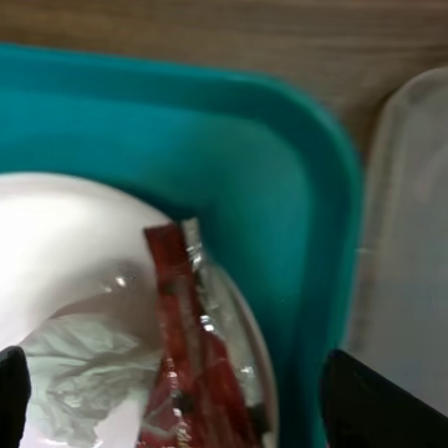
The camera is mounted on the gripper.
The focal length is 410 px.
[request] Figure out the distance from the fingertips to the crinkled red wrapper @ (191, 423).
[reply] About 2.4 in
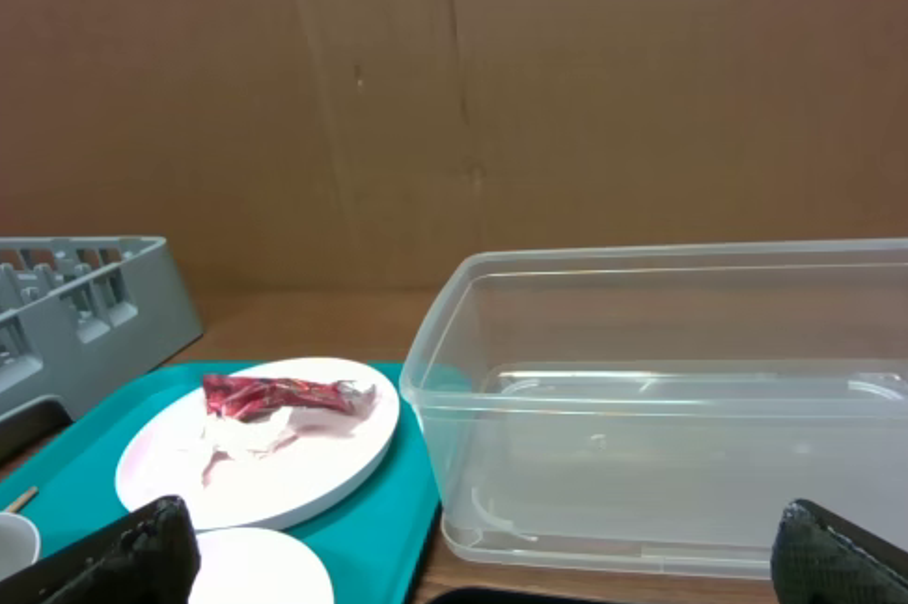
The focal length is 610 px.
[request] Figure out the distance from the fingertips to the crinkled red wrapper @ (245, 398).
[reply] About 15.5 in
